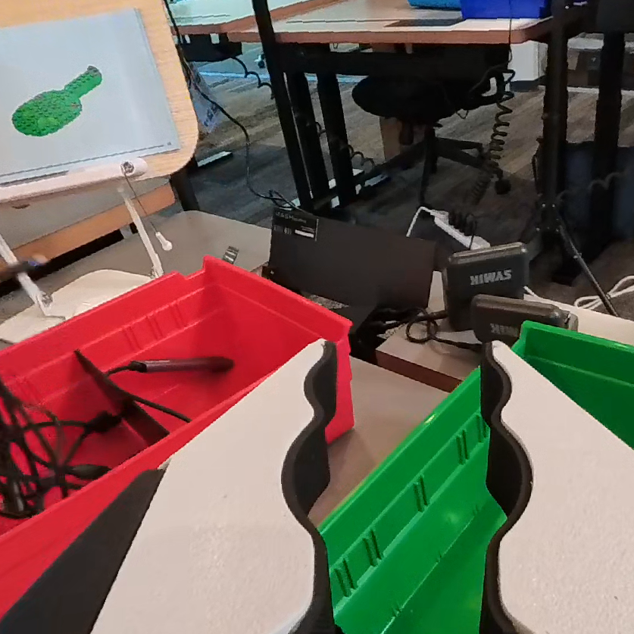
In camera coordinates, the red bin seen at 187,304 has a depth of 60.7 centimetres.
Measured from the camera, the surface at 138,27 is 66.5 centimetres away.
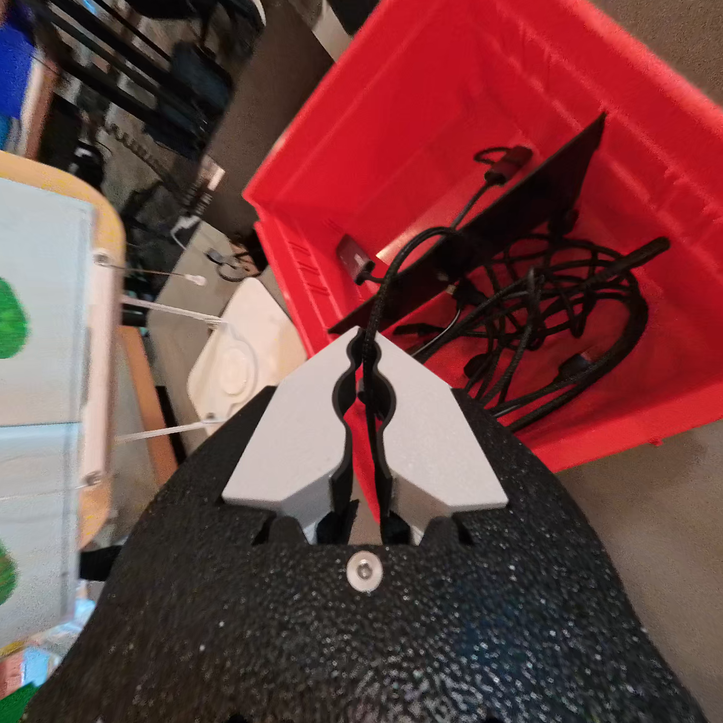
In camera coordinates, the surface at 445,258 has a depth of 20.4 centimetres.
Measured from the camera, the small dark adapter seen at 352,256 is 26.9 centimetres away.
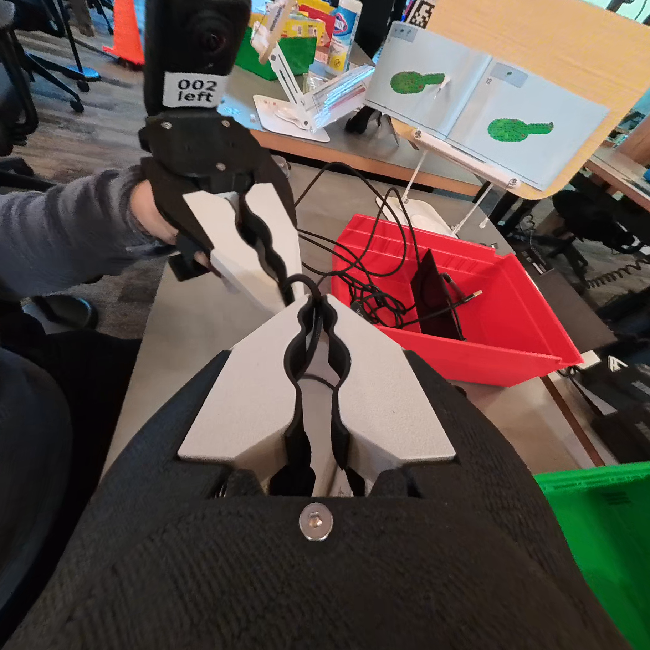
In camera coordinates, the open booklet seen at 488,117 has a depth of 49.5 centimetres.
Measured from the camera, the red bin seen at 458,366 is 37.0 centimetres away.
